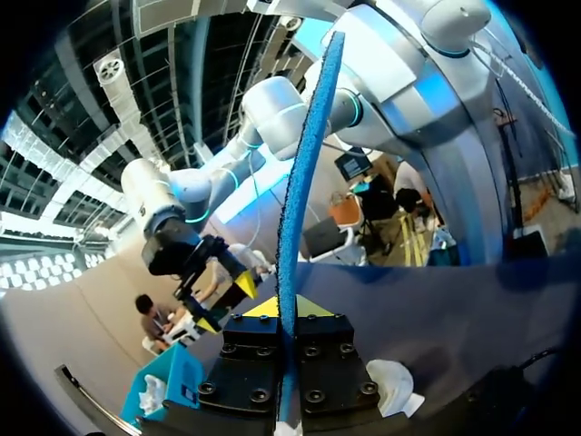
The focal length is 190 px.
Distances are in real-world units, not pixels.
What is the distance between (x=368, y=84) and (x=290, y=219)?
17.30 inches

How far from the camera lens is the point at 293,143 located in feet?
1.144

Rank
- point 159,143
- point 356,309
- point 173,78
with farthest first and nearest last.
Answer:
point 159,143, point 173,78, point 356,309

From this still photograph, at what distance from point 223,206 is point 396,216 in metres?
2.107

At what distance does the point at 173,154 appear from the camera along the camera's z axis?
520.3cm

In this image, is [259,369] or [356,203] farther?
[356,203]

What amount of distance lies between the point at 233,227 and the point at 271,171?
0.756 m

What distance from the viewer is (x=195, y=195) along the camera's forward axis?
397 millimetres

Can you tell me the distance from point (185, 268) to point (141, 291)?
98.71 inches

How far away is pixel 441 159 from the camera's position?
424 millimetres

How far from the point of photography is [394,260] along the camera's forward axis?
5.185 ft

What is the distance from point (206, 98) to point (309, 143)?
557.3 centimetres

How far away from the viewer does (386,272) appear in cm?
46.2

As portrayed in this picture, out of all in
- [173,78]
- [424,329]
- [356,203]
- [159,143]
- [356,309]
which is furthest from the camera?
[159,143]

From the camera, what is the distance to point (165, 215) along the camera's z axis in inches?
10.81

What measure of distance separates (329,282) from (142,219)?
563 millimetres

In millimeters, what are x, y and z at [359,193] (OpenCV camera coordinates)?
(912, -378, 2338)

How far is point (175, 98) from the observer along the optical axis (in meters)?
3.417

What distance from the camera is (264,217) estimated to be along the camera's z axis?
2.188 m

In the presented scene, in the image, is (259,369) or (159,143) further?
(159,143)

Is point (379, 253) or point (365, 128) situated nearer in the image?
point (365, 128)

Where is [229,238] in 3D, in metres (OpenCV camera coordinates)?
(-0.684, 0.183, 2.120)

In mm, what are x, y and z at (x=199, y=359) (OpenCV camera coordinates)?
(-381, 581, 596)
